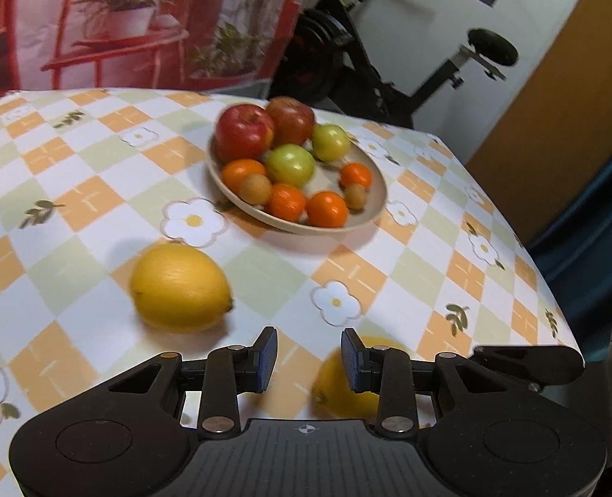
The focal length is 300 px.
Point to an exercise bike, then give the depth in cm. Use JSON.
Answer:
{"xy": [394, 103], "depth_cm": 108.9}

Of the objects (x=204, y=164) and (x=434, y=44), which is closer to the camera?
(x=204, y=164)

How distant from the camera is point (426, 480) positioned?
0.041 m

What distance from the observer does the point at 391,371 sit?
3.44 inches

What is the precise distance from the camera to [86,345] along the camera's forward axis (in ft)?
0.511

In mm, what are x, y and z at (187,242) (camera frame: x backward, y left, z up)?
(-233, 95, 6)

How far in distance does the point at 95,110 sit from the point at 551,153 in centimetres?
100.0

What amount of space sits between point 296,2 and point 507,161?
97.6cm

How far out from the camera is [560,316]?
1.171 ft

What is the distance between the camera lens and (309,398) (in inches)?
7.37

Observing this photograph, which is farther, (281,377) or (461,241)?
(461,241)

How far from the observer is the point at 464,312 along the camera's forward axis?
285 mm

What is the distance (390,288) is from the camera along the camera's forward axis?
0.273m

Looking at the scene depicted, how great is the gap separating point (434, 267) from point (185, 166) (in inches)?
11.19

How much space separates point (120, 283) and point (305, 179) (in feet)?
0.600

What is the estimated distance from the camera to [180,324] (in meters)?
0.156

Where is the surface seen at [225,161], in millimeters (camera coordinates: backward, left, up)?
(-278, 77, 84)

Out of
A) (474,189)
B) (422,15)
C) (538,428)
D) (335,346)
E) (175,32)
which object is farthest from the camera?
(422,15)
